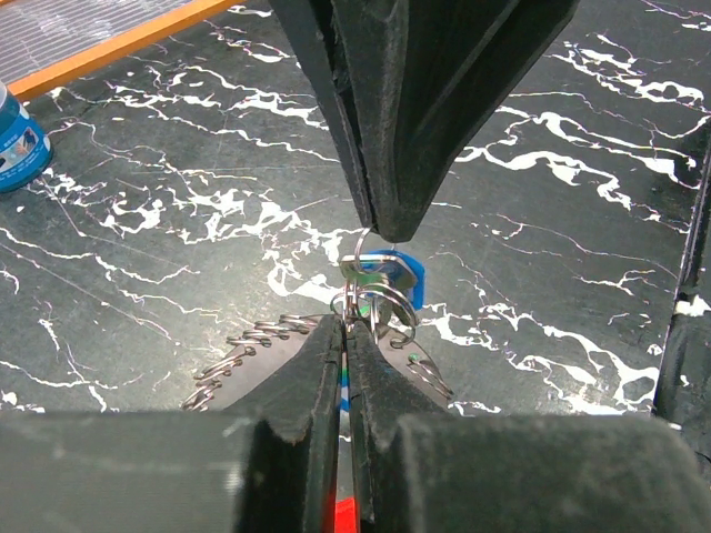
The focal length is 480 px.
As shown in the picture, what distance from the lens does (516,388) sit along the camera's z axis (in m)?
0.243

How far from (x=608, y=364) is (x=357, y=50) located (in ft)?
0.722

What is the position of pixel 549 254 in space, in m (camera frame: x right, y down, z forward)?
(0.115, -0.007, 0.284)

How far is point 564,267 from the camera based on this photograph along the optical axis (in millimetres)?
279

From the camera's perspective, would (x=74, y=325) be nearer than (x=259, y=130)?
Yes

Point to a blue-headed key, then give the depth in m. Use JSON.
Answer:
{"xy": [417, 282], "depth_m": 0.165}

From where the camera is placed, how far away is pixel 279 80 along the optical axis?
0.393 meters

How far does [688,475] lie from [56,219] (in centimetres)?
38.1

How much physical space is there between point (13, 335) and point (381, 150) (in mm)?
279

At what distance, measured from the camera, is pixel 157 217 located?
324mm

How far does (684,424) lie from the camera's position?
9.07 inches

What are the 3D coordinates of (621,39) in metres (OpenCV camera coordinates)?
(0.216, -0.184, 0.388)

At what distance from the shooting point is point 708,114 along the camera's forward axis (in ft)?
1.102

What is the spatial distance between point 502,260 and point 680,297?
0.098 m

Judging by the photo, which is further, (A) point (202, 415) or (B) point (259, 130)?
(B) point (259, 130)

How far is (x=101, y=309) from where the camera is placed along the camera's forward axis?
0.942ft

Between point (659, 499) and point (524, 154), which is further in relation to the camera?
point (524, 154)

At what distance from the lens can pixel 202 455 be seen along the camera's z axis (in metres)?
0.031
